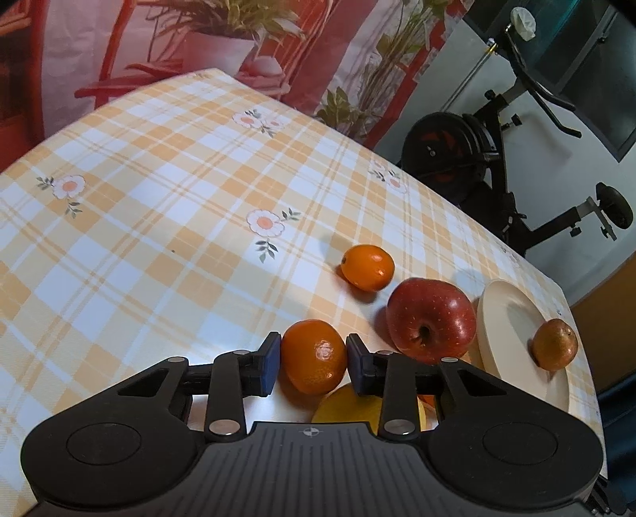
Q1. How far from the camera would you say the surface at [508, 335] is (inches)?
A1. ~11.1in

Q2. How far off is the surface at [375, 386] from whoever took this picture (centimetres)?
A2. ~10.1cm

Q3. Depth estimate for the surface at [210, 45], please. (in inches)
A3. ~15.2in

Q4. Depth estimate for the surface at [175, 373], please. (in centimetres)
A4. ~8.1cm

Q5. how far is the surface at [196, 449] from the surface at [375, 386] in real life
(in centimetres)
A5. ~6.9cm

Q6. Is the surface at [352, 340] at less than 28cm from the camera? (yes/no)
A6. Yes

